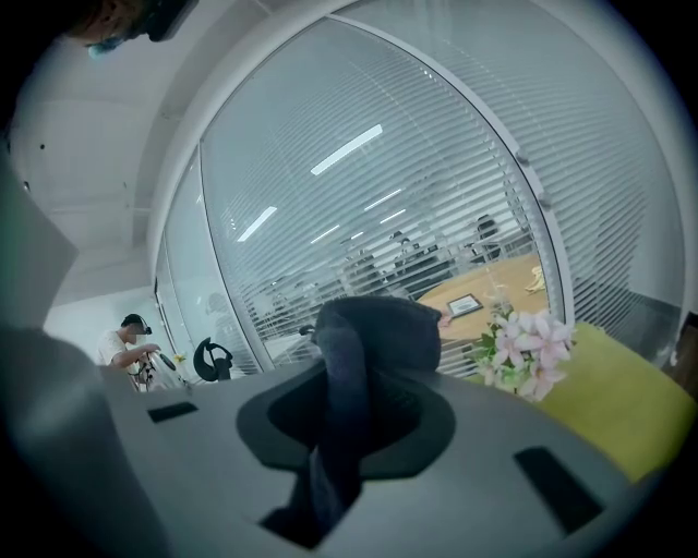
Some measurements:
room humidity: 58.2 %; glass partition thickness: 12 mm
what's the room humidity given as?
58.2 %
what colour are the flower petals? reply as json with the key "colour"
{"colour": "pale pink"}
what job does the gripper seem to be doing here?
it seems to be handling a piece of dark, soft fabric.
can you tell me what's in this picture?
it's a fisheye view of an office with a dark piece of cloth at the gripper, pink flowers, a glass partition with blinds and a person in a cap off to the left.
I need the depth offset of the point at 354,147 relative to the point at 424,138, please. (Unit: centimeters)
The gap is 6.7 cm.
